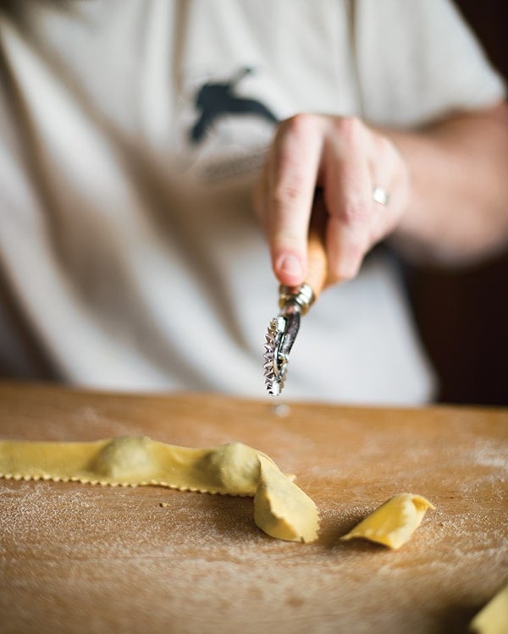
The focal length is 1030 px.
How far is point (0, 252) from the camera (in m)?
0.684
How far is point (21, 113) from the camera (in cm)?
67.6
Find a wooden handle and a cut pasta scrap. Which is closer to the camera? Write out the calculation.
Wooden handle: pixel (317, 247), depth ≈ 52.2 cm
Cut pasta scrap: pixel (392, 520), depth ≈ 44.3 cm
Comparison: 44.3 < 52.2
Closer: cut pasta scrap
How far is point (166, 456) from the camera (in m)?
0.495
